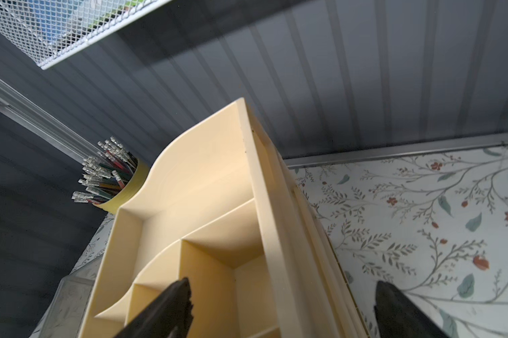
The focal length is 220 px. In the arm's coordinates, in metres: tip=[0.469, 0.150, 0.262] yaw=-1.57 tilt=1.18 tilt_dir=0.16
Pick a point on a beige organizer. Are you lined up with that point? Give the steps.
Beige organizer: pixel (218, 223)
Where the gripper would land if it went straight down: (287, 295)
Error right in the picture: about -0.057 m
Error up in the picture: about 0.048 m
Picture right, in the arm's axes = (cos(yaw), sin(yaw)) = (cos(-1.57), sin(-1.57)) = (0.001, -1.000)
Picture up, in the arm's axes = (-sin(yaw), cos(yaw)) = (1.000, 0.001)
Move = error right * picture right + error up * picture up = -0.057 * (0.001, -1.000) + 0.048 * (1.000, 0.001) = (0.048, 0.057) m
Goal = tip + move = (0.469, 0.150) + (0.048, 0.057) = (0.517, 0.207) m
Length of the move = sqrt(0.048^2 + 0.057^2) = 0.075 m
Lined up (within 0.02 m)? 0.075 >= 0.02, so no
